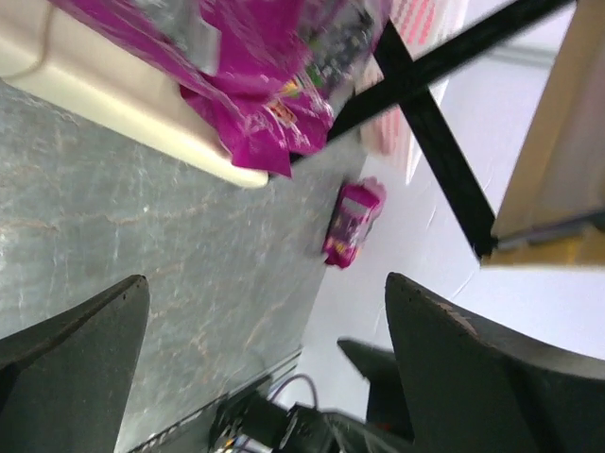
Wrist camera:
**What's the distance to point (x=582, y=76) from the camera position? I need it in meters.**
~0.293 meters

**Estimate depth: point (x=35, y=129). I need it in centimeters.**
~17.3 centimeters

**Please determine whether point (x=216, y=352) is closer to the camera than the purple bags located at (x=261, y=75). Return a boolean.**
False

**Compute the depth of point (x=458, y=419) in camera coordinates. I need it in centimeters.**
~9.3 centimeters

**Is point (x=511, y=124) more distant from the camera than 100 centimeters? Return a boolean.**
False

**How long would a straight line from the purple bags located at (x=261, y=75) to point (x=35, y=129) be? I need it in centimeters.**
~10.5 centimeters

